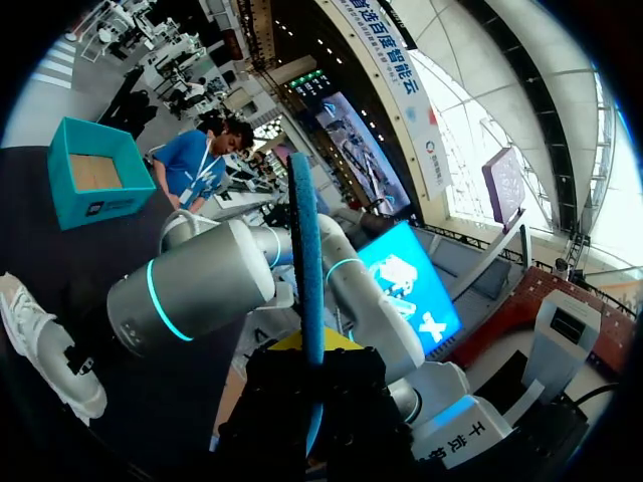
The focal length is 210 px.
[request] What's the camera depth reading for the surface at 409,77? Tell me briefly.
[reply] Maybe 499 centimeters.
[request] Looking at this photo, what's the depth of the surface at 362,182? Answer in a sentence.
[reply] It's about 711 centimeters away.
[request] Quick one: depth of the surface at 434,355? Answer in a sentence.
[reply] I'd say 193 centimeters.
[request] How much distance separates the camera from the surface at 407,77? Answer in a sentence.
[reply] It's 502 centimeters away.
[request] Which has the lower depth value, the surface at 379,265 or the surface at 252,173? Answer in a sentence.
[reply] It looks like the surface at 379,265 is nearer.
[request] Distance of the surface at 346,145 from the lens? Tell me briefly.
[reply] 688 centimeters or so.
